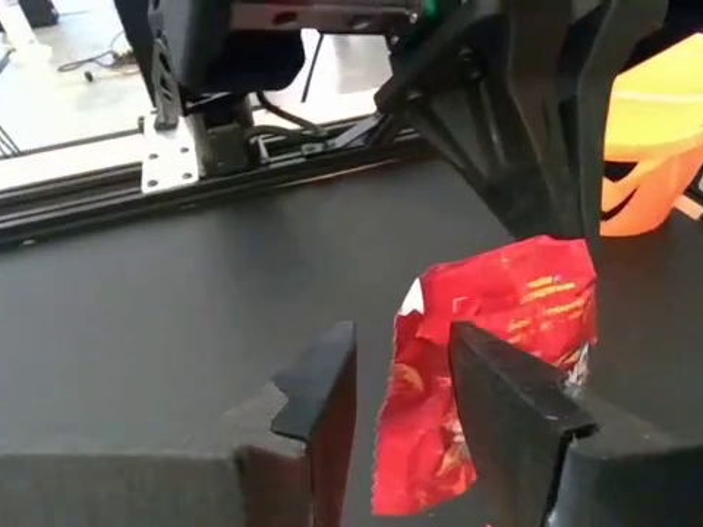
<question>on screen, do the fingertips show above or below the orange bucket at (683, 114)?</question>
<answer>below</answer>
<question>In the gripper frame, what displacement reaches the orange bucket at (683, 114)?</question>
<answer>right: 18.4 centimetres, up: 4.6 centimetres, forward: 20.4 centimetres</answer>
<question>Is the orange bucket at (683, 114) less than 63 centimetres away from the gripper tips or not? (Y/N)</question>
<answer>Y</answer>
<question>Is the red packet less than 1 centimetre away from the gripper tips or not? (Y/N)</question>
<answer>N</answer>
